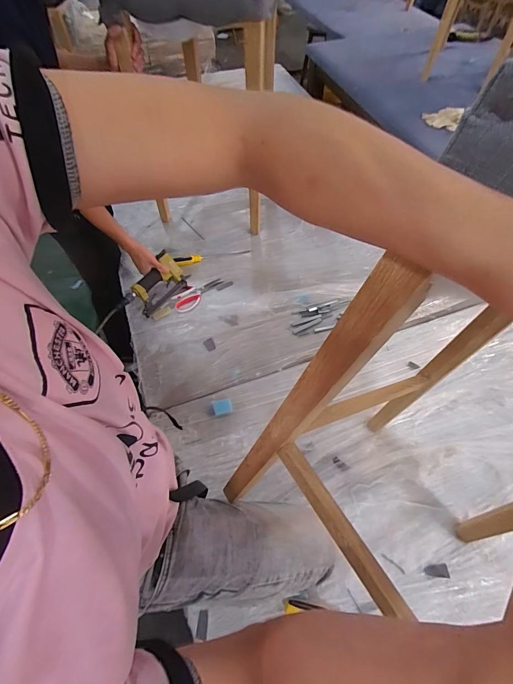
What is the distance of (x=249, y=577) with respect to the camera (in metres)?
0.55

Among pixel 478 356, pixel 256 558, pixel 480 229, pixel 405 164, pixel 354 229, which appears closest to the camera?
pixel 480 229

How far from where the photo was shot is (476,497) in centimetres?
78.4

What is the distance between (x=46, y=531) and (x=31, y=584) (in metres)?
0.03

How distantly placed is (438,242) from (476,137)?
90mm

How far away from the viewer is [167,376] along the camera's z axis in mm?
964

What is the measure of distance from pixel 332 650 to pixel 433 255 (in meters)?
0.30

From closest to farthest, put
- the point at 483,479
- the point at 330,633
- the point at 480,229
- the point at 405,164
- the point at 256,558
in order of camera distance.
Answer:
the point at 480,229 → the point at 405,164 → the point at 330,633 → the point at 256,558 → the point at 483,479

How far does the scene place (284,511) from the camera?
2.158ft

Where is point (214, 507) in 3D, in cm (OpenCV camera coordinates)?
(-7.4, 29.6, 60.8)

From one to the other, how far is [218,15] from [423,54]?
5.443ft

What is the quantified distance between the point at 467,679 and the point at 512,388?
0.91 metres

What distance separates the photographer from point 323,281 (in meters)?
1.11

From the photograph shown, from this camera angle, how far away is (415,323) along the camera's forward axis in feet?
3.45

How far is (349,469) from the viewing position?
0.82 meters

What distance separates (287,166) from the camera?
224 mm

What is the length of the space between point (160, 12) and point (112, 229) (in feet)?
1.73

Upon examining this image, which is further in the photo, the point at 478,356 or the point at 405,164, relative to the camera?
the point at 478,356

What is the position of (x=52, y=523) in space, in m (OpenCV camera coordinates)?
(-0.119, 0.106, 0.198)

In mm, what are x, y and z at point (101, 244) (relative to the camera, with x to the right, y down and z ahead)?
(-524, -330, 1151)

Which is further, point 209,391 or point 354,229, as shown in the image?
point 209,391

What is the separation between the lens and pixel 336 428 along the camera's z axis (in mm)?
865

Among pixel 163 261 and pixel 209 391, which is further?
pixel 163 261
